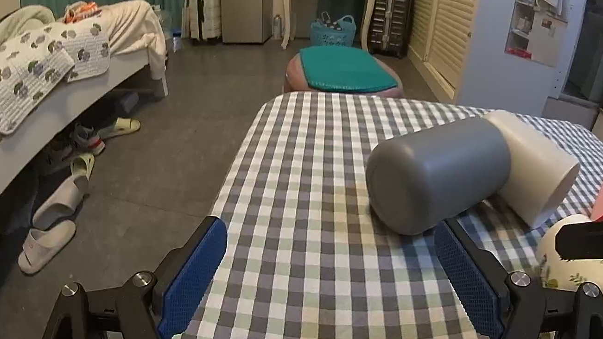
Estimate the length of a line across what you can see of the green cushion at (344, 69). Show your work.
Real size ~ 18.3 cm
Endpoints: (303, 68), (384, 70)
Size in pixels = sqrt((384 - 303)**2 + (70 - 68)**2) = 81 px
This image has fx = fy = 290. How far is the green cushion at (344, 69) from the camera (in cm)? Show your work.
Depth = focal length * real size / size in pixels = 290 * 18.3 / 81 = 65.5 cm
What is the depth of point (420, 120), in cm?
34.5
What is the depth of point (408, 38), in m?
2.44
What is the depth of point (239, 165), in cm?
25.4
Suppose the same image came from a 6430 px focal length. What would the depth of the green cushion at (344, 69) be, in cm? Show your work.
Depth = focal length * real size / size in pixels = 6430 * 18.3 / 81 = 1452.7 cm
